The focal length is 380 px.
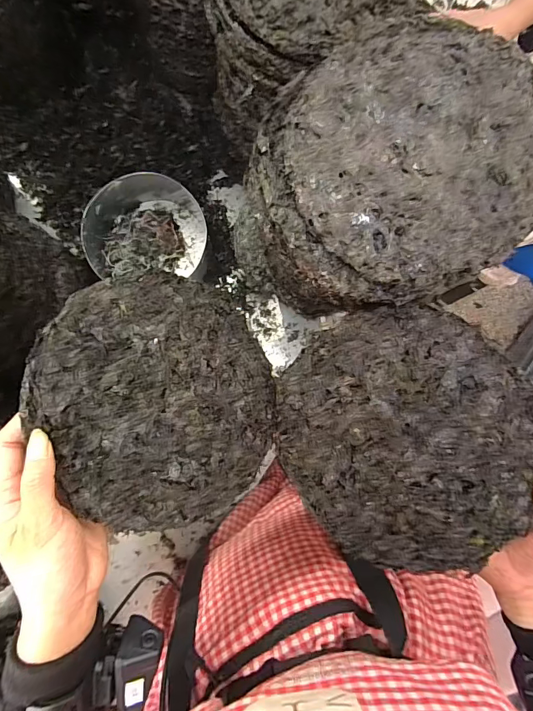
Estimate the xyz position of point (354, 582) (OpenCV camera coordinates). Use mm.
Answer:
(82, 211, 377)

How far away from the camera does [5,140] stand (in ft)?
2.004

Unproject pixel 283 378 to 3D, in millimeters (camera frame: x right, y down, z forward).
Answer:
(15, 19, 346)

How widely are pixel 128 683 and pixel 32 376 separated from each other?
0.228 meters

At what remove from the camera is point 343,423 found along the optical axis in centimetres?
32.7

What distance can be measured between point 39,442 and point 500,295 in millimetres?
1639

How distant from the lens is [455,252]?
0.282 m

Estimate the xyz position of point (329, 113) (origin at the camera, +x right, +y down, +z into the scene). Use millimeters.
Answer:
(47, -183, 277)

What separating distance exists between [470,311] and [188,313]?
1.426 metres

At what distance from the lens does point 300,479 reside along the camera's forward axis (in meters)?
0.341

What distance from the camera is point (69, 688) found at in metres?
0.266

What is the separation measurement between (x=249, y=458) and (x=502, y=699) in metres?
0.209

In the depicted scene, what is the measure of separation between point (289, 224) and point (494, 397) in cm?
20.1

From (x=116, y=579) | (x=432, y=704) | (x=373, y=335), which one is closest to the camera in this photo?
(x=432, y=704)

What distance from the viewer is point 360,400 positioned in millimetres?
321

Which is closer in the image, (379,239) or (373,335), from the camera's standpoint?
(379,239)

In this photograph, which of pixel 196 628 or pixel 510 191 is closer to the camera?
pixel 510 191

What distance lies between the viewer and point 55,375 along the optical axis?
279 millimetres

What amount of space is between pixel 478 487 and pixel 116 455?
26.6 cm

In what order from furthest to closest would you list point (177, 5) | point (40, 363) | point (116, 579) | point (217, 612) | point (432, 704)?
point (116, 579)
point (177, 5)
point (217, 612)
point (40, 363)
point (432, 704)

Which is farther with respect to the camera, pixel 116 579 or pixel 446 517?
pixel 116 579

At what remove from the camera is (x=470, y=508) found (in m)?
0.287

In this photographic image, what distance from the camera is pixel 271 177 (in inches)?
11.35
